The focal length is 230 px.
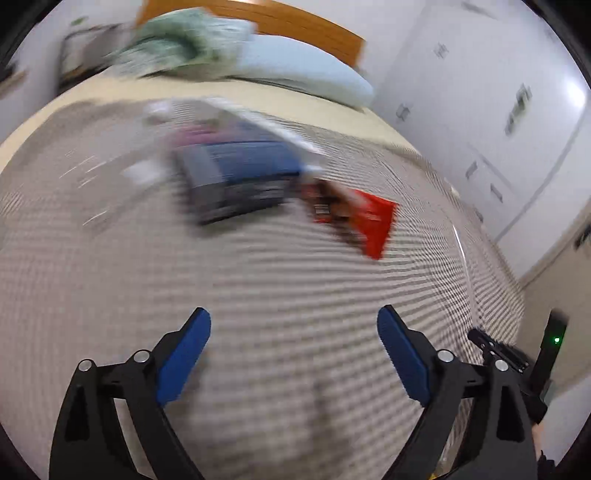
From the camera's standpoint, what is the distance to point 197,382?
126 millimetres

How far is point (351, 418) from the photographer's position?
0.142 meters

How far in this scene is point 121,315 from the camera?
0.429 feet

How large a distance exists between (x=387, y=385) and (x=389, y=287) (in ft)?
0.407

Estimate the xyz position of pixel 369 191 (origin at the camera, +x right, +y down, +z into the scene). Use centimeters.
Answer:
(15.1, -11.3, 42.2)

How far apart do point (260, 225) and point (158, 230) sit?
0.359 feet

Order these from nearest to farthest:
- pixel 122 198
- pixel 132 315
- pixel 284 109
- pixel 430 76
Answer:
pixel 132 315
pixel 122 198
pixel 284 109
pixel 430 76

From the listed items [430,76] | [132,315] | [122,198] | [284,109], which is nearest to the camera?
[132,315]

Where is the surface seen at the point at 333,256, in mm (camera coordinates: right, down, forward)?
(47, 9, 257)

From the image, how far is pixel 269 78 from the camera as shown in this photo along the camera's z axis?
2.741 ft

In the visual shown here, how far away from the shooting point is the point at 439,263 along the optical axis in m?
0.360

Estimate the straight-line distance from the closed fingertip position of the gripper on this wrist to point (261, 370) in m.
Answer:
0.062

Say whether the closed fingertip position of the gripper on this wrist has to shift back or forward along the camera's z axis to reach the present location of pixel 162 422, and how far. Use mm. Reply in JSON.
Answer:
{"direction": "back", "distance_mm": 91}

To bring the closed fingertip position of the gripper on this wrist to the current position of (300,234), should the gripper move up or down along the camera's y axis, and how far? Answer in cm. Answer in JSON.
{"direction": "up", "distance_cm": 5.1}

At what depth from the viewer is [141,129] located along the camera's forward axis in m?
0.290

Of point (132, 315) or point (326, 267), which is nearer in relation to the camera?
point (132, 315)

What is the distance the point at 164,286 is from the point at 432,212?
60.1 centimetres

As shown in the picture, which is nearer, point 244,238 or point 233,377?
point 233,377

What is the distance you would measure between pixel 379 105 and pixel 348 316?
7.305 ft

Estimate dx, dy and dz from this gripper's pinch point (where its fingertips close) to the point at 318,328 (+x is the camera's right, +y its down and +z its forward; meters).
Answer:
(0.023, 0.035, 0.059)

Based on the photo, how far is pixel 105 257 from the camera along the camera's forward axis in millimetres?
150

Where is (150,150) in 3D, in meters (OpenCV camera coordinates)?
(-0.209, -0.145, 0.262)

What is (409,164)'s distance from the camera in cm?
73.0

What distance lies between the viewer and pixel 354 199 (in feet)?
0.903

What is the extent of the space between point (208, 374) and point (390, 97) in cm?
229.6

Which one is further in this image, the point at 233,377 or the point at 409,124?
the point at 409,124

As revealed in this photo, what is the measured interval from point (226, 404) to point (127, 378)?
9.5cm
